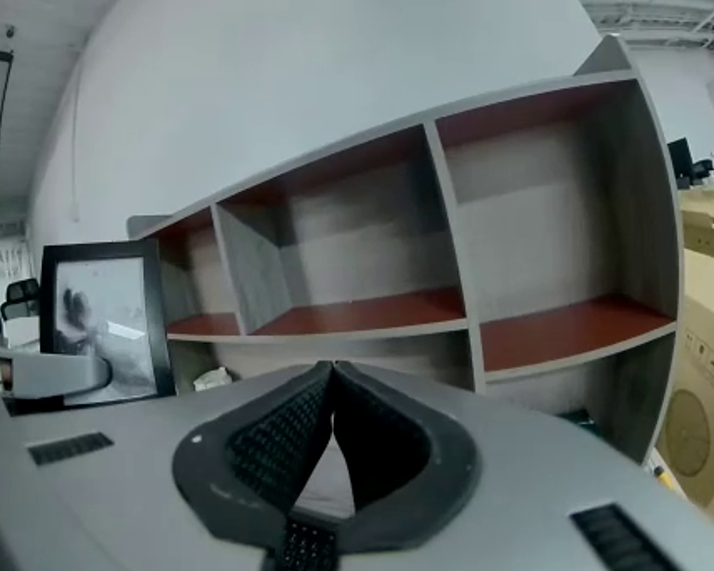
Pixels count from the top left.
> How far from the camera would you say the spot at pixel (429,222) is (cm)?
about 36.4 cm
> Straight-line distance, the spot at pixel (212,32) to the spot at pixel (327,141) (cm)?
about 48.6 cm
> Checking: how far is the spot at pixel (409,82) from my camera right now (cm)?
about 30.9 cm
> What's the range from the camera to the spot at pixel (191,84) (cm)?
about 42.2 cm
